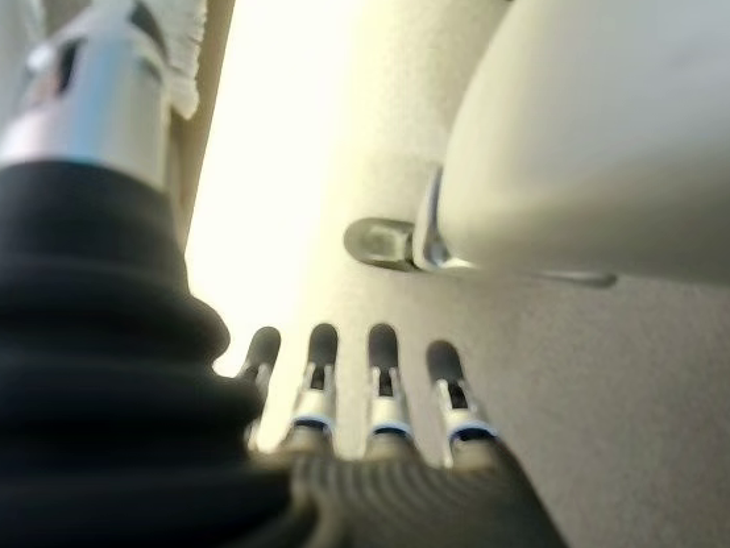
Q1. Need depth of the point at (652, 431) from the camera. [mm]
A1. 559mm

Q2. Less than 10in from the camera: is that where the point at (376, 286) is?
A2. no

